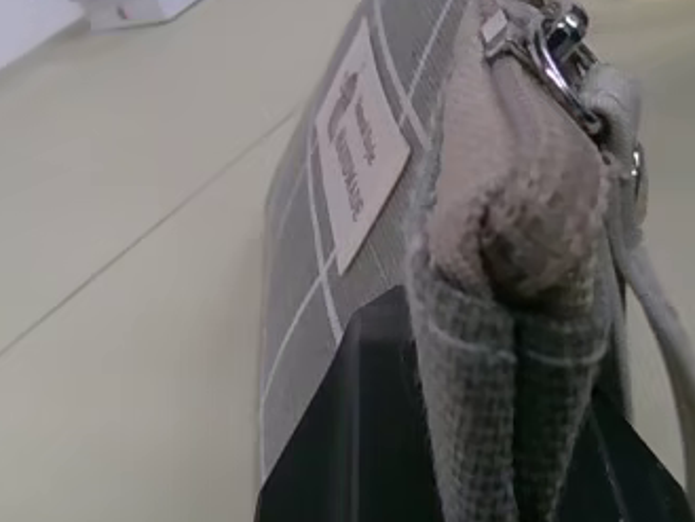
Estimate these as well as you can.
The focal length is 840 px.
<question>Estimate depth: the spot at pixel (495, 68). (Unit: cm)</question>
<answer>7.6 cm.</answer>
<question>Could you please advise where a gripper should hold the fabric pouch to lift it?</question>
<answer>By its thick folded side edge.</answer>
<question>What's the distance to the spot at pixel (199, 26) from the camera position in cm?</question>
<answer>51.0 cm.</answer>
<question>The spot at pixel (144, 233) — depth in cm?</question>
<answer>31.6 cm.</answer>
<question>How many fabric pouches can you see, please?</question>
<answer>There is one fabric pouch.</answer>
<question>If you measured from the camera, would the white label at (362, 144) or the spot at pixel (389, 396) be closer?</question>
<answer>The spot at pixel (389, 396).</answer>
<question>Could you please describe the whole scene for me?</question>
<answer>A grey fabric pouch with pale crossing lines is seen close up, with its worn end facing the camera and dark gripper parts around it. It has a printed patch, metal hardware and a strap. Behind it is a pale, cream-coloured surface with a thin dark seam, and part of a white object shows at the top left.</answer>
